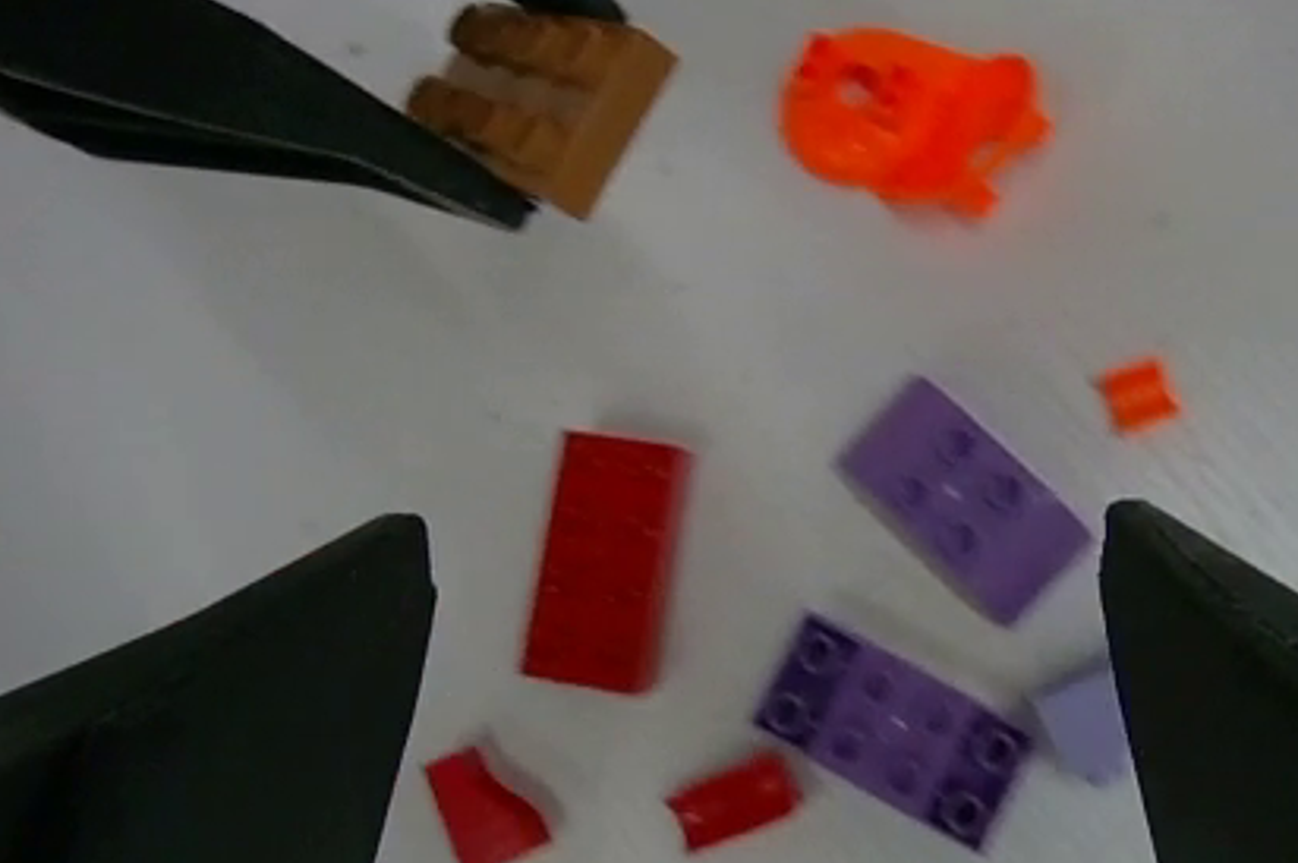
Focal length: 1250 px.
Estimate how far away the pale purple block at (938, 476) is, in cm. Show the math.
True size: about 5.8 cm
Edge pixels: (877, 420), (1050, 581)
Size in pixels = sqrt((1050 - 877)^2 + (581 - 420)^2) = 236 px
Distance = focal length * true size / size in pixels = 1250 * 5.8 / 236 = 30.7 cm
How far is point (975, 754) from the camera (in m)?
0.291
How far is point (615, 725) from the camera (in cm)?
32.6
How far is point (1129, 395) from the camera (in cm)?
31.7
